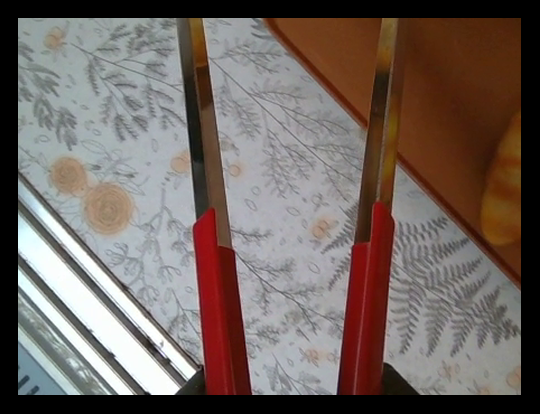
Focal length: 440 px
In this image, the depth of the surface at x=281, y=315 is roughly 32.3 cm.
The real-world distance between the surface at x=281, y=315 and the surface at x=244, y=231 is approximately 6.8 cm.
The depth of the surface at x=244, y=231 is 32.8 cm.
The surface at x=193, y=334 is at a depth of 32.8 cm.
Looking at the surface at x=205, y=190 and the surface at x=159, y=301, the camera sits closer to the surface at x=205, y=190.
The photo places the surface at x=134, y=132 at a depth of 33.9 cm.
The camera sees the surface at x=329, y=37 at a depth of 32.5 cm.
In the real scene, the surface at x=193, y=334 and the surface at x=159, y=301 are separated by 3.6 cm, point to point.
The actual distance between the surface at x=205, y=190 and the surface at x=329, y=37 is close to 26.5 cm.
